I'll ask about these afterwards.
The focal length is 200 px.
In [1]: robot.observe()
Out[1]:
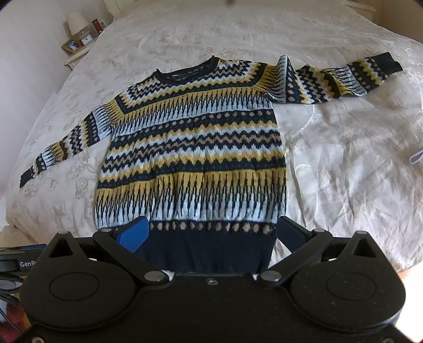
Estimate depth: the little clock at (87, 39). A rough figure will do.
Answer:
Approximately 45 inches
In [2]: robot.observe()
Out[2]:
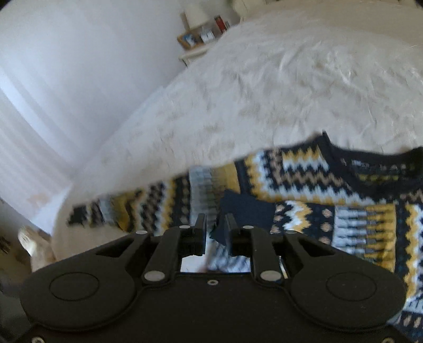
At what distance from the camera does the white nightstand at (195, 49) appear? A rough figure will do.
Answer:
Approximately 51 inches
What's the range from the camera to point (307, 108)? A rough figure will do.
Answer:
Approximately 13 inches
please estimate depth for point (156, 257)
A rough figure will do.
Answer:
Approximately 3 inches
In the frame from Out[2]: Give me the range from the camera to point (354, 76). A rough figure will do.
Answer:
Approximately 13 inches
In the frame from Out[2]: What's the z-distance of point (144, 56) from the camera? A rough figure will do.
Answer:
Approximately 46 inches
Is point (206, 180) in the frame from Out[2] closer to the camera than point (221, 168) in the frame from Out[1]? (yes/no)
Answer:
Yes
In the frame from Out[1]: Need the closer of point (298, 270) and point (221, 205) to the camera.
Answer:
Point (298, 270)
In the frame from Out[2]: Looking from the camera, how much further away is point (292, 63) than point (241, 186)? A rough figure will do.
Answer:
Approximately 7 inches
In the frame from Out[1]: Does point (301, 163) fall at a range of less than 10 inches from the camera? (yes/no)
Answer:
No
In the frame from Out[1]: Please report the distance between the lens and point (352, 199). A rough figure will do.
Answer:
Approximately 11 inches
